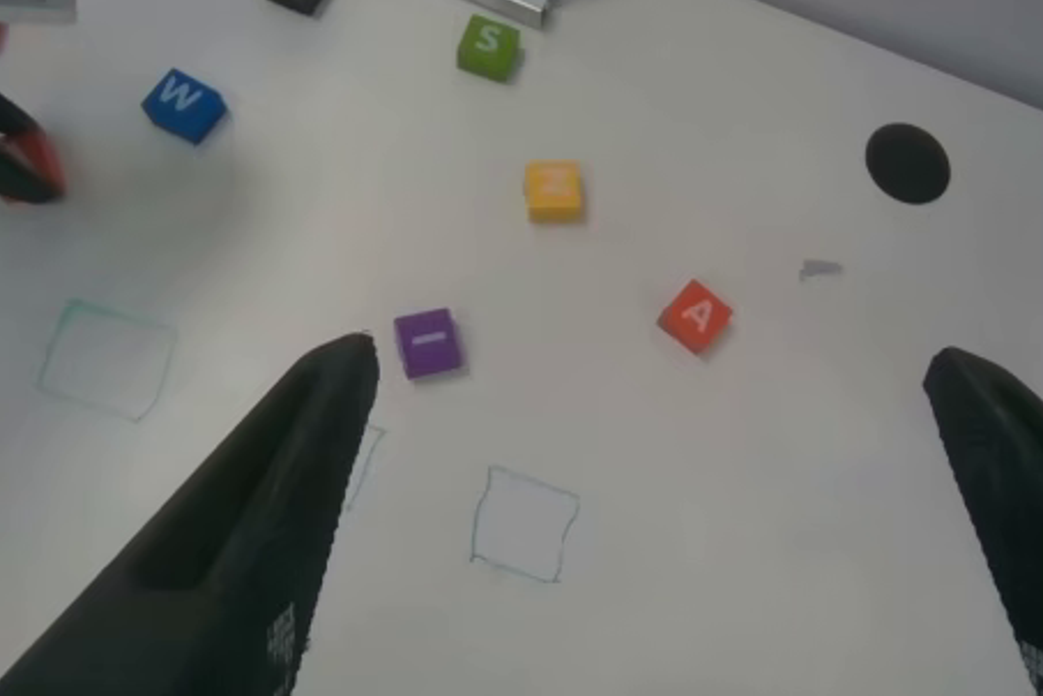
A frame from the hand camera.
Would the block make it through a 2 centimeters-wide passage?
no

